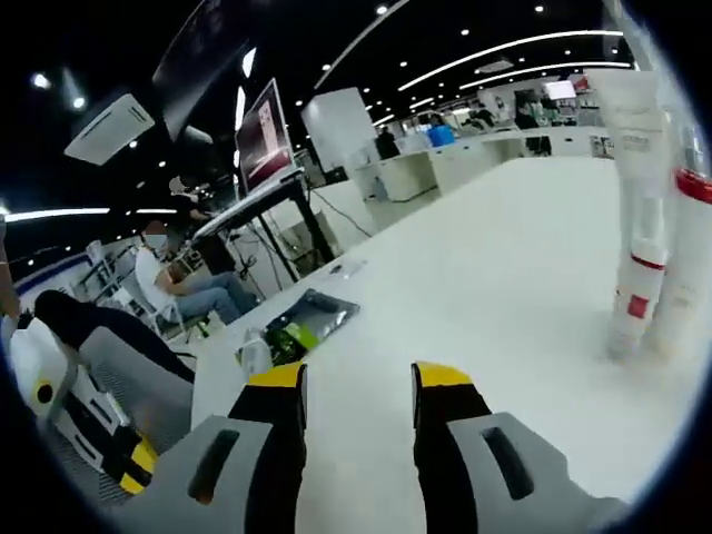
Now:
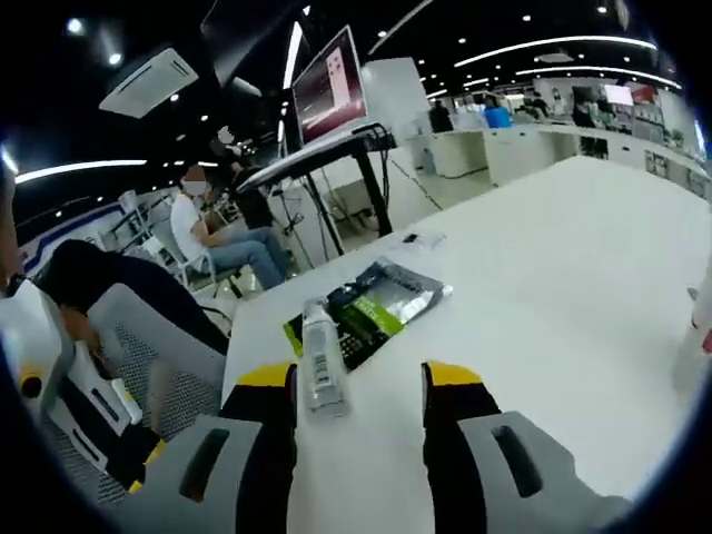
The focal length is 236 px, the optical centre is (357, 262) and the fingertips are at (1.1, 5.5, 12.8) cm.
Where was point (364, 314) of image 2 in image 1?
[291, 336]
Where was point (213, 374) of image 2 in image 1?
[184, 400]
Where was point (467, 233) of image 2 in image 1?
[386, 256]
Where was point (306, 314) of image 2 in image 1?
[246, 340]
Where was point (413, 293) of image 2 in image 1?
[330, 315]
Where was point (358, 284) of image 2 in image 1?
[290, 313]
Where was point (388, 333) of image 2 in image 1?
[308, 349]
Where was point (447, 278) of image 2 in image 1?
[362, 299]
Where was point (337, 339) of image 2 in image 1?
[270, 359]
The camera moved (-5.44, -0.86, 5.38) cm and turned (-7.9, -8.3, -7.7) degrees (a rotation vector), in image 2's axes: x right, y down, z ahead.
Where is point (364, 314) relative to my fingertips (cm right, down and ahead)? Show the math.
Match in image 1: (291, 336)
Lens distortion: too large to triangulate
Estimated depth ≈ 23.2 cm
Right of the camera = (x - centre x) · depth / focal length = (364 - 357) · 23.2 / 236 = 0.7 cm
Down from the camera = (y - centre y) · depth / focal length = (314 - 262) · 23.2 / 236 = 5.1 cm
Offset = (right, down, depth) - fingertips = (0.7, 5.1, 23.2) - (1.1, 5.5, 12.8) = (-0.4, -0.4, 10.4) cm
Would closing now pinch that exact spot? no
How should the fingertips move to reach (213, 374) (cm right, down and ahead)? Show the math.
Match in image 1: (184, 400)
Lens distortion: too large to triangulate
Estimated depth ≈ 21.7 cm
Right of the camera ≈ -17.1 cm
Down from the camera ≈ 13.2 cm
Offset = (right, down, depth) - fingertips = (-17.1, 13.2, 21.7) - (1.1, 5.5, 12.8) = (-18.2, 7.7, 8.9) cm
Would closing now pinch that exact spot? no
